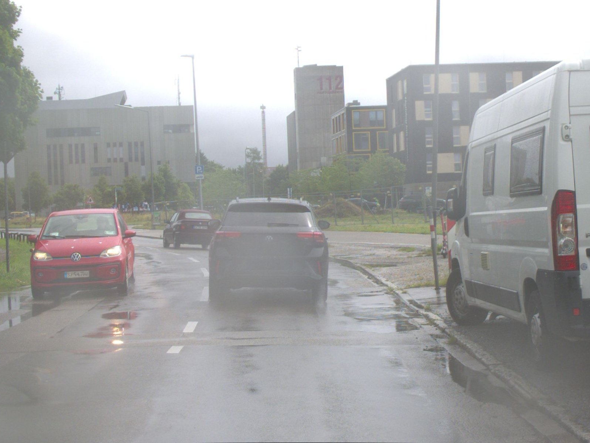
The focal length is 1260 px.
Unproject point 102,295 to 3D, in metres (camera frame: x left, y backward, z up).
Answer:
(3.29, -21.63, -1.26)

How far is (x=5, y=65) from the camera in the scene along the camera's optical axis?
33.9m

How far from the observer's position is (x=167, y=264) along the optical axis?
1763 cm

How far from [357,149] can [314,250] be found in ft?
5.03

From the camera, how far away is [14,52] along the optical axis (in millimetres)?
34116

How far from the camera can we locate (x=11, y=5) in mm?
42069

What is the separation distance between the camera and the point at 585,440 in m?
7.73

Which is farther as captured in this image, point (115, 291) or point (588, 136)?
point (115, 291)

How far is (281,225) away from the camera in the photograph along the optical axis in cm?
1777

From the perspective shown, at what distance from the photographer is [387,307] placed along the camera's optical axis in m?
17.6

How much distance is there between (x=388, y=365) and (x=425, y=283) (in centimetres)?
409

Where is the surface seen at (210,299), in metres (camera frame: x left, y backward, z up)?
(1.21, -18.16, -1.11)

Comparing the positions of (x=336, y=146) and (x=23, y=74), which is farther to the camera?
(x=23, y=74)

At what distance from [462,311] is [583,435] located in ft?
20.8

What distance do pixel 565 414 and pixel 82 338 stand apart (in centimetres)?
660

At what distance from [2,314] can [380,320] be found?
5.32 m

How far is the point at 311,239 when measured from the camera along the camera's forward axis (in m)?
17.8

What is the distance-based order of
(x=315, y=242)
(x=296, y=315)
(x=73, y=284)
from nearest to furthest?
(x=296, y=315)
(x=315, y=242)
(x=73, y=284)

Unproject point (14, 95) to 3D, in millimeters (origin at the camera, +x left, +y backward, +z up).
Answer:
(7676, -34541, 3430)

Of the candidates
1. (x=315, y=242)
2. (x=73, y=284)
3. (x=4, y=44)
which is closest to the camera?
(x=315, y=242)

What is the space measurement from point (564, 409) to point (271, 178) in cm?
945

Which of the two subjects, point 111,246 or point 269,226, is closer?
point 269,226

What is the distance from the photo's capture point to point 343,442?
772 centimetres
